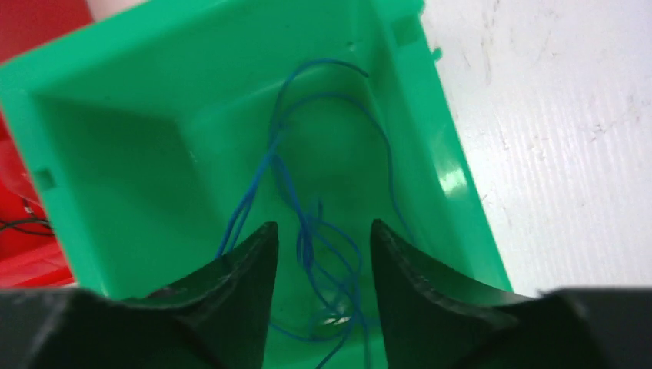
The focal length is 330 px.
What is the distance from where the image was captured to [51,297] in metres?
0.032

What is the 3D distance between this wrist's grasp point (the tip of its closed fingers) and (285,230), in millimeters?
30

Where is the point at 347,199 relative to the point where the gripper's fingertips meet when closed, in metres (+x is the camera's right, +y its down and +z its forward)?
(0.013, -0.009, 0.019)

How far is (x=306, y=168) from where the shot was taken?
0.169m

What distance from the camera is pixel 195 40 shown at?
10.3cm

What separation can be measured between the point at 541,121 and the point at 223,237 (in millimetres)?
170

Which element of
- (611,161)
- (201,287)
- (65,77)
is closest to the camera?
(201,287)

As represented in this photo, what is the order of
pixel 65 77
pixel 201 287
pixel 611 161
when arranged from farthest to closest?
pixel 611 161 > pixel 65 77 > pixel 201 287

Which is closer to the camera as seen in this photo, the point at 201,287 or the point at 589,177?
the point at 201,287

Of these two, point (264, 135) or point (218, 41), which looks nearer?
point (218, 41)

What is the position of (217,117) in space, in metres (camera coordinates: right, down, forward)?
(-0.055, -0.034, 0.170)

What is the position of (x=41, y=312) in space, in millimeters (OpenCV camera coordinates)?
(-27, 12, 31)

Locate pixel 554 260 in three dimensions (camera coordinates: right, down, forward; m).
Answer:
(0.117, 0.040, 0.165)

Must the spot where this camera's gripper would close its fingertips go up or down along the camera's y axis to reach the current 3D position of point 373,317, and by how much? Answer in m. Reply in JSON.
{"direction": "down", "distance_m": 0.053}

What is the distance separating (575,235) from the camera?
0.163 meters

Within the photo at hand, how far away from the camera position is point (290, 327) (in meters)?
0.178

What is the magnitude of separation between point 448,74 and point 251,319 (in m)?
0.141

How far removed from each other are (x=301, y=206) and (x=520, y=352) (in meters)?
0.139

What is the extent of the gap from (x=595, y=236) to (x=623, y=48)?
0.091 metres

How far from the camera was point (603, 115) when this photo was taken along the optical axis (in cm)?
15.8

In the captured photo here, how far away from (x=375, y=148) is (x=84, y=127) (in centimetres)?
12.0

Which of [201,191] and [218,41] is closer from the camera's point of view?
[218,41]

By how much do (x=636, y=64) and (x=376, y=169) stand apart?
13.2 centimetres

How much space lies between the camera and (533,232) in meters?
0.165

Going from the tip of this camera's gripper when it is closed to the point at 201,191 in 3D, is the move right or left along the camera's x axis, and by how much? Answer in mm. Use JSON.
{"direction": "left", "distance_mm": 62}

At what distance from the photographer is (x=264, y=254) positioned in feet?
0.345

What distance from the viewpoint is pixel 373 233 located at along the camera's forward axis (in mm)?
126
